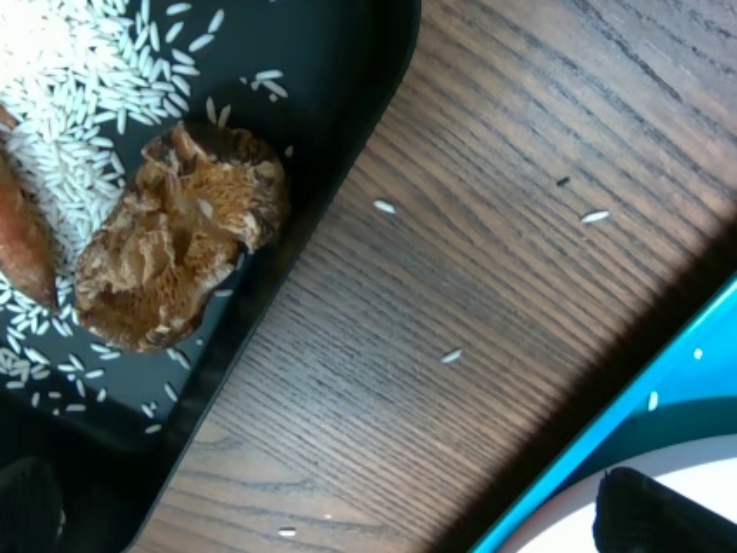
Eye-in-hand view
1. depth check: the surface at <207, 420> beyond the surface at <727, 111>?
yep
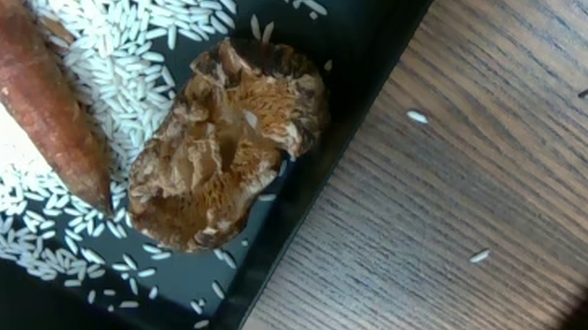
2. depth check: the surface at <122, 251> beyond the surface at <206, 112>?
yep
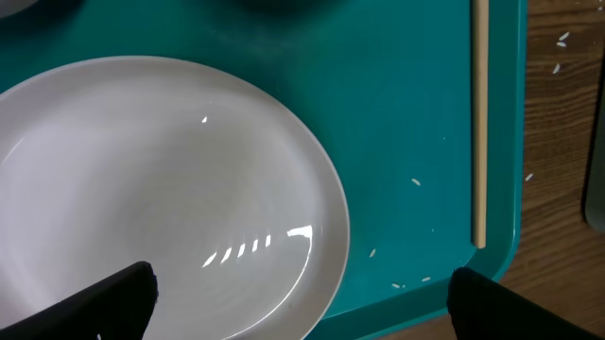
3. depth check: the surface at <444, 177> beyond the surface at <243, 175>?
yep
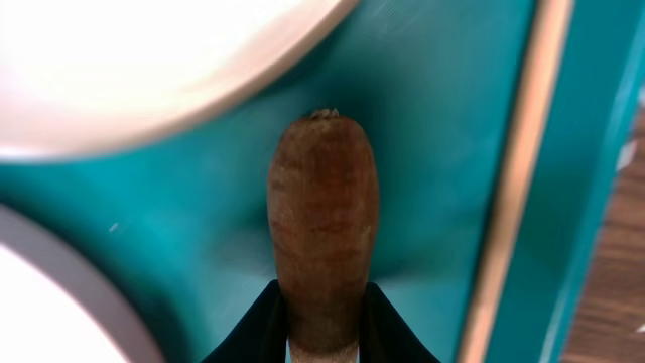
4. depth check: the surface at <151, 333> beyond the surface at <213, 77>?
yep
